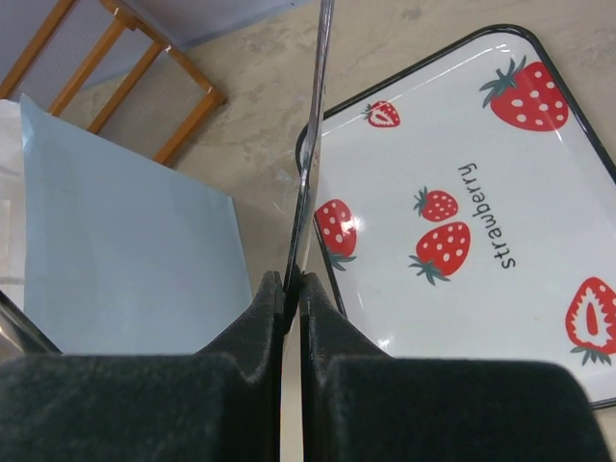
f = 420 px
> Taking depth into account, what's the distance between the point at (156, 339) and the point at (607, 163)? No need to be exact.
397 mm
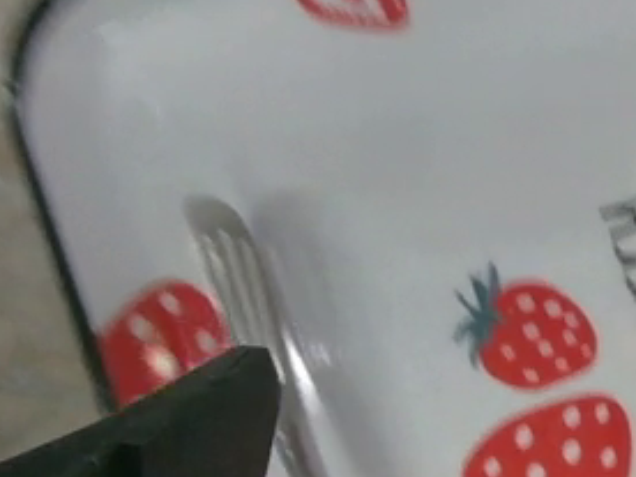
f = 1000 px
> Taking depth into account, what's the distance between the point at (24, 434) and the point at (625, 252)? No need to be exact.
195 mm
